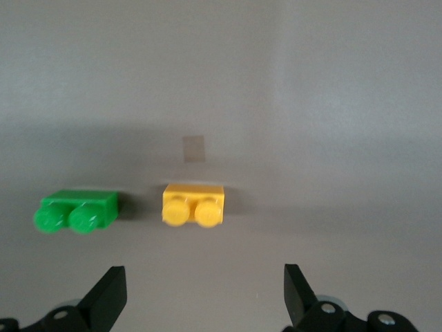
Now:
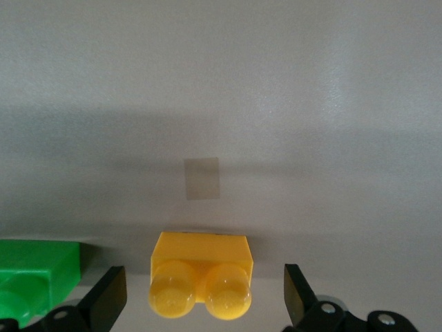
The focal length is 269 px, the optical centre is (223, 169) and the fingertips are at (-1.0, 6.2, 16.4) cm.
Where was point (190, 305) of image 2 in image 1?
[186, 217]
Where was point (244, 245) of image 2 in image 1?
[221, 189]
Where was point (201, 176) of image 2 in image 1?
[193, 147]
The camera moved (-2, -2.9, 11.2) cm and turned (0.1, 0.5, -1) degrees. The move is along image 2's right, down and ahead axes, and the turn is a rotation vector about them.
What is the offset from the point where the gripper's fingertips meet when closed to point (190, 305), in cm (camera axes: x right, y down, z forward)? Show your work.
Same point in image 1: (186, 217)
Lens distortion: small
With the camera's turn undone = (186, 217) rotated by (-0.1, -0.5, 1) degrees = (183, 217)
Shift in y = 217 - 305 = -88 px
Pixels from centre = 217 - 169 = 48 px
Depth = (focal length * move down - pixels from centre * move ahead) / shift = (269 * (-2.9) - 48 * 11.2) / (-88) = (-780.1 - 537.6) / (-88) = -1317.7 / (-88) = 15.0 cm
Right of the camera = (x - centre x) * depth / focal length = (190 - 223) * 15.0 / 269 = -1.8 cm
Down from the camera = (y - centre y) * depth / focal length = (305 - 169) * 15.0 / 269 = 7.6 cm
From the fingertips = (right, down, depth) - fingertips = (-1.8, 7.6, 15.0) - (-1.0, 6.2, 16.4) = (-0.8, 1.4, -1.4) cm
If I closed now, would that point be between the fingertips? maybe
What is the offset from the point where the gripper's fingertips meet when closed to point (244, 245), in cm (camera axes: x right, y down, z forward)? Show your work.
Same point in image 1: (221, 189)
Lens distortion: small
With the camera's turn undone = (221, 189) rotated by (-0.1, -0.5, 1) degrees = (218, 189)
Shift in y = 189 - 245 = -56 px
Pixels from centre = 189 - 169 = 20 px
Depth = (focal length * move down - pixels from centre * move ahead) / shift = (269 * (-2.9) - 20 * 11.2) / (-56) = (-780.1 - 224) / (-56) = -1004.1 / (-56) = 17.9 cm
Right of the camera = (x - centre x) * depth / focal length = (244 - 223) * 17.9 / 269 = 1.4 cm
Down from the camera = (y - centre y) * depth / focal length = (245 - 169) * 17.9 / 269 = 5.1 cm
From the fingertips = (right, down, depth) - fingertips = (1.4, 5.1, 17.9) - (-1.0, 6.2, 16.4) = (2.4, -1.1, 1.5) cm
If I closed now, would that point be between the fingertips? no
